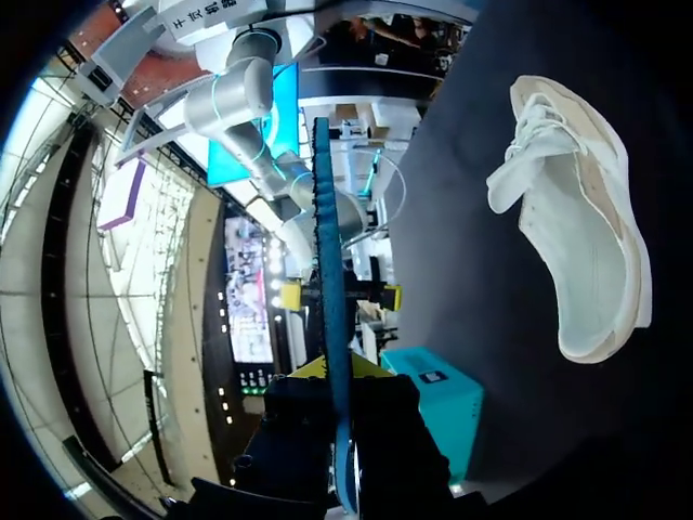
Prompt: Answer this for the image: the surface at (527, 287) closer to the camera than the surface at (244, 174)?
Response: Yep.

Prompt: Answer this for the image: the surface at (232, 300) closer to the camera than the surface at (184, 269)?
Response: Nope.

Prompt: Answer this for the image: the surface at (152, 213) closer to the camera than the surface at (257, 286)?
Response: Yep.

